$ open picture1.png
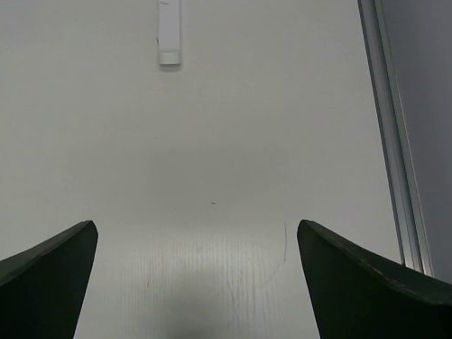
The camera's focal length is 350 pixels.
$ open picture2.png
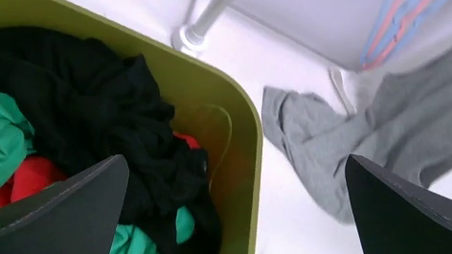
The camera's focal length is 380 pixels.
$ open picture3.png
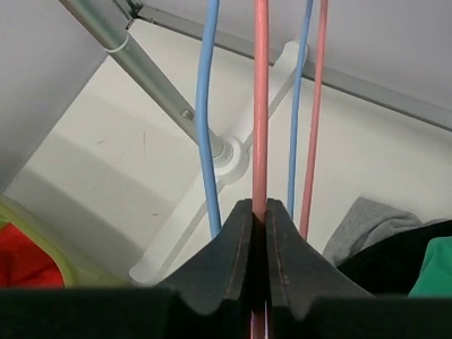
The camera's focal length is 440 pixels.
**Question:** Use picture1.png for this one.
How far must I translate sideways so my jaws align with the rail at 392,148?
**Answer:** right 10.1 inches

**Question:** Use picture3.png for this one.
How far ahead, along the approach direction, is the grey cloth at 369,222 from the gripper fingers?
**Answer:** approximately 6.8 inches

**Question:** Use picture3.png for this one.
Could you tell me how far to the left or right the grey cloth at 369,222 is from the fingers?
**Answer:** right 4.6 inches

